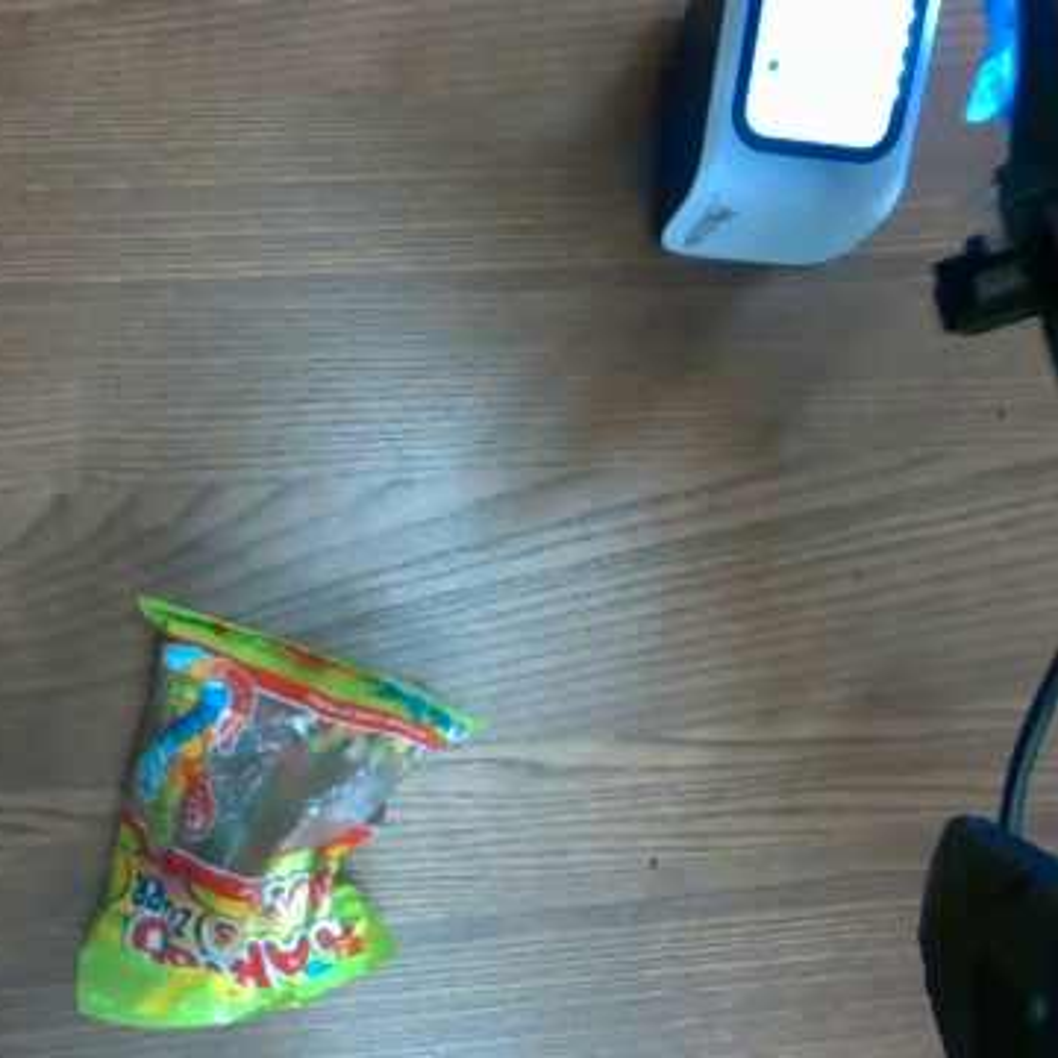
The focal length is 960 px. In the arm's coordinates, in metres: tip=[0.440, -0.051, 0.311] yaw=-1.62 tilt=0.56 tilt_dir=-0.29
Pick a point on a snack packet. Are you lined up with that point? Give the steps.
Snack packet: at (289, 736)
Spot straight below the gripper: (297, 675)
Error right in the picture ≈ -0.003 m
Error up in the picture ≈ -0.022 m
Picture right, in the arm's axes = (cos(yaw), sin(yaw)) = (cos(-1.62), sin(-1.62)) = (-0.049, -0.999)
Picture up, in the arm's axes = (-sin(yaw), cos(yaw)) = (0.999, -0.049)
Move = error right * picture right + error up * picture up = -0.003 * (-0.049, -0.999) + (-0.022) * (0.999, -0.049) = (-0.022, 0.004) m
Target = tip + move = (0.440, -0.051) + (-0.022, 0.004) = (0.418, -0.047) m
Distance to move = sqrt((-0.022)^2 + 0.004^2) = 0.022 m
Lined up (within 0.02 m)? 0.022 >= 0.02, so no
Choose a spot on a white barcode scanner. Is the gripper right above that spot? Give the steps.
White barcode scanner: at (797, 77)
Spot straight below the gripper: (297, 675)
Error right in the picture ≈ 0.192 m
Error up in the picture ≈ 0.238 m
Picture right, in the arm's axes = (cos(yaw), sin(yaw)) = (cos(-1.62), sin(-1.62)) = (-0.049, -0.999)
Picture up, in the arm's axes = (-sin(yaw), cos(yaw)) = (0.999, -0.049)
Move = error right * picture right + error up * picture up = 0.192 * (-0.049, -0.999) + 0.238 * (0.999, -0.049) = (0.228, -0.203) m
Target = tip + move = (0.440, -0.051) + (0.228, -0.203) = (0.668, -0.254) m
Distance to move = sqrt(0.228^2 + (-0.203)^2) = 0.305 m
Lined up (within 0.02 m)? 0.305 >= 0.02, so no
